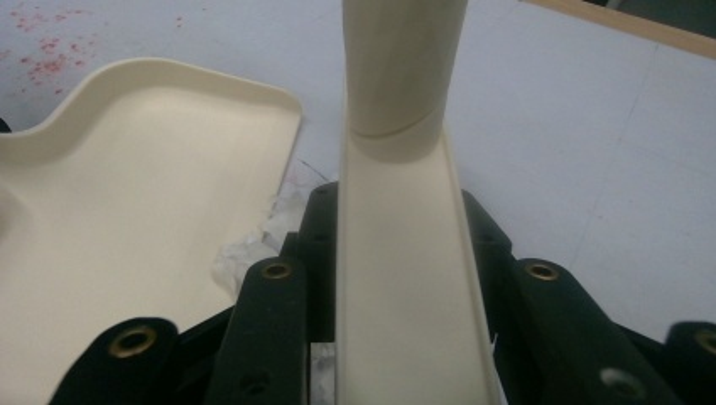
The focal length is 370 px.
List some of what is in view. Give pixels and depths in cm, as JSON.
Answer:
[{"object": "brush", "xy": [404, 270], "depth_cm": 7.6}, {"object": "dustpan", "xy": [125, 220], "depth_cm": 17.2}]

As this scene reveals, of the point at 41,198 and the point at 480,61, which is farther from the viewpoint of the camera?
the point at 480,61

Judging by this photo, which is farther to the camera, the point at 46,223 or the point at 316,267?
the point at 46,223

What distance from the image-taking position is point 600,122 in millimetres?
237

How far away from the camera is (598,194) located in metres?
0.197

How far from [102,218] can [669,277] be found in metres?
0.266

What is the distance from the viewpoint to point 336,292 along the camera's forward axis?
0.073 metres

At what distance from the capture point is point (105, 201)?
0.177 m

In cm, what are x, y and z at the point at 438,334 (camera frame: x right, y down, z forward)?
(1.5, 2.4, 6.7)

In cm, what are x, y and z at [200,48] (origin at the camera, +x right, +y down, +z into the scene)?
(-11.4, -11.3, 26.6)

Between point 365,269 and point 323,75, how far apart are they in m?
0.206

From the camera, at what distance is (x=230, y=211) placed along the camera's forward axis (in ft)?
0.585

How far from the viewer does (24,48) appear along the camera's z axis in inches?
10.13

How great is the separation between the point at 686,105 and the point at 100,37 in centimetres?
42.3

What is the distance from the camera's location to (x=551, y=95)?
0.252 meters

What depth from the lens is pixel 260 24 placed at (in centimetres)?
29.4

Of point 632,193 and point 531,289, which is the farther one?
point 632,193

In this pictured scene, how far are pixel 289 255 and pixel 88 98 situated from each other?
0.176 m
